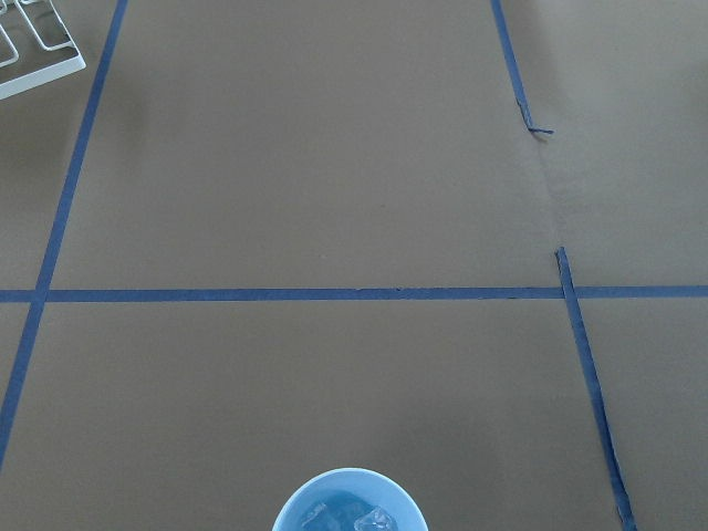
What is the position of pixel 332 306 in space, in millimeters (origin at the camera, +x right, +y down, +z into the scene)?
(-17, 29, 388)

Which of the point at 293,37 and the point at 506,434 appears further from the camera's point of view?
the point at 293,37

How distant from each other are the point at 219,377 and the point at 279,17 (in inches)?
15.06

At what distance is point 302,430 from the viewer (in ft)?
1.132

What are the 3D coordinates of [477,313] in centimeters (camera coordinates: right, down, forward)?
(9.4, 3.4, 39.3)

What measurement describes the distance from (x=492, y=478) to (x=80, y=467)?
0.266 metres

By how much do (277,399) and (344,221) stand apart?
154 mm

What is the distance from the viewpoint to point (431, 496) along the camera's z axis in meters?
0.331

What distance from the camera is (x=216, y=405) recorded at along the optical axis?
0.350 metres

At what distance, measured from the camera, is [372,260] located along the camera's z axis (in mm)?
409

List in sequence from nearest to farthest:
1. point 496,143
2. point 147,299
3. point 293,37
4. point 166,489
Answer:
1. point 166,489
2. point 147,299
3. point 496,143
4. point 293,37

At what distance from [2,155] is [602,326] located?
0.510m

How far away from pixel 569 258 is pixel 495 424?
0.154 metres

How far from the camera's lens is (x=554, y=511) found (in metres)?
0.330

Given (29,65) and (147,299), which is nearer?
(147,299)

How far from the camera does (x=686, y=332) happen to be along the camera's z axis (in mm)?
395

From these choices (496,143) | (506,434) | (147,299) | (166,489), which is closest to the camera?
(166,489)

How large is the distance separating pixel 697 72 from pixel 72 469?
0.667 metres

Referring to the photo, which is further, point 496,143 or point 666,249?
point 496,143

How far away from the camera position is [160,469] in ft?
1.080

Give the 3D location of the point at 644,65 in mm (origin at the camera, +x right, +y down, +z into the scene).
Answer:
(303, -212, 535)

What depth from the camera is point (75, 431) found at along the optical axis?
1.104 feet

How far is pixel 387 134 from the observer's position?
18.52 inches
